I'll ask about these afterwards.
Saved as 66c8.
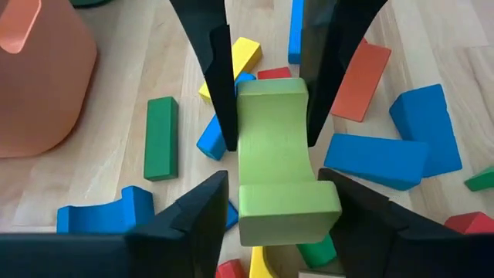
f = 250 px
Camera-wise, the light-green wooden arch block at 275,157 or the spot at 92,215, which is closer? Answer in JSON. {"estimate": "light-green wooden arch block at 275,157"}
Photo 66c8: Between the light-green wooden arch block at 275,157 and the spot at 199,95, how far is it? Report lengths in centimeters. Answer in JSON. {"estimate_cm": 16.2}
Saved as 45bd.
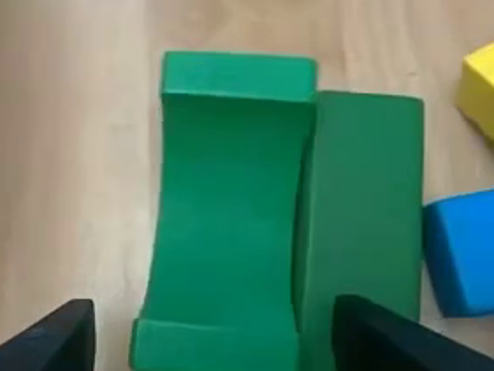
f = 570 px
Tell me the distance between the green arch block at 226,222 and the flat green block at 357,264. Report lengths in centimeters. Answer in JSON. {"estimate_cm": 2.7}
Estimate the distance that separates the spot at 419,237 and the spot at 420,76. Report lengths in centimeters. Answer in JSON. {"estimate_cm": 4.4}
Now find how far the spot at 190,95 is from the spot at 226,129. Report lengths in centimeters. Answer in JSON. {"estimate_cm": 1.0}
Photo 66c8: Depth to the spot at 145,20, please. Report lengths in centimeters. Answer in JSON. {"estimate_cm": 29.1}
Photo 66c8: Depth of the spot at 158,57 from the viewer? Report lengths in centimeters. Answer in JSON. {"estimate_cm": 26.6}
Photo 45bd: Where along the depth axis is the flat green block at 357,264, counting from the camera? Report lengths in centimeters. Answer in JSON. {"estimate_cm": 11.5}
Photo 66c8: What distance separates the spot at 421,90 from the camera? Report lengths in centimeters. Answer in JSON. {"estimate_cm": 18.3}
